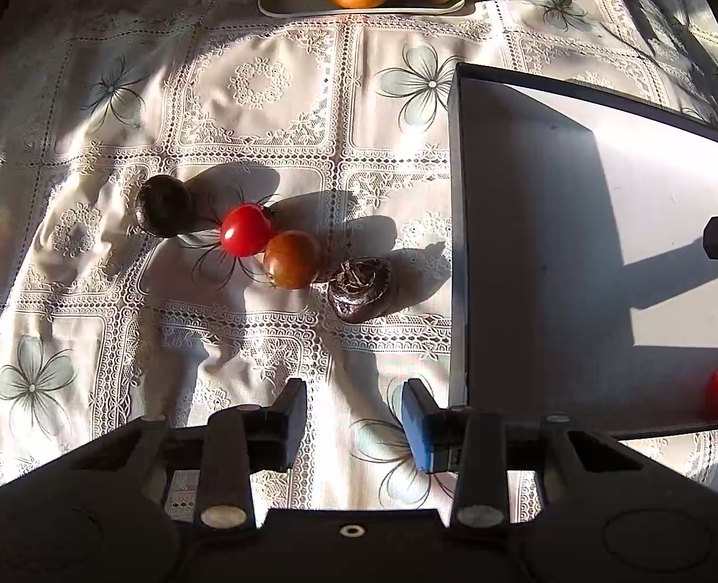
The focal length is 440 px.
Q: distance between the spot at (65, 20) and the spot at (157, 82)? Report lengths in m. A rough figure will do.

It's about 0.17 m.

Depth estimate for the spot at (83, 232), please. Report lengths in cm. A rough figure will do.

28 cm.

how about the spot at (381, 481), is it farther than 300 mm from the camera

no

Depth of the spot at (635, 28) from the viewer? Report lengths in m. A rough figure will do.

Looks like 0.31 m.

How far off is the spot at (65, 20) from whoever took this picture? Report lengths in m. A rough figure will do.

The camera is 0.30 m from the spot at (65, 20).

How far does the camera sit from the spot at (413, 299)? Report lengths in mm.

About 259 mm from the camera.

